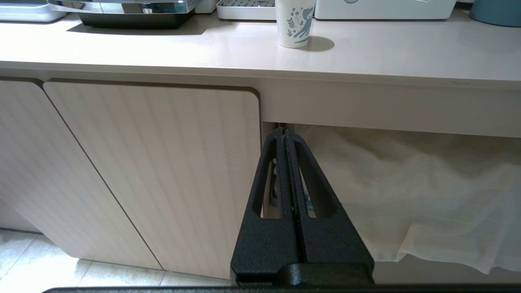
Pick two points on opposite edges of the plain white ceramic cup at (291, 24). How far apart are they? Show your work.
Real size ≈ 5.7 cm
Endpoints: (277, 24), (311, 24)
Size in the image = 311 - 277 = 34 px
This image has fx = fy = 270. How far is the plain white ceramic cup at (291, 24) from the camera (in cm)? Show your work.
Distance from the camera = focal length × real size / size in the image = 270 × 5.7 / 34 = 45.3 cm
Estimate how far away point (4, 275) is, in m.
1.088
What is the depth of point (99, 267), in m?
1.081
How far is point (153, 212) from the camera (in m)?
0.731
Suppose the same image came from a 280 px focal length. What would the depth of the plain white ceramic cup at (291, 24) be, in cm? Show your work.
Distance from the camera = focal length × real size / size in the image = 280 × 5.7 / 34 = 46.9 cm
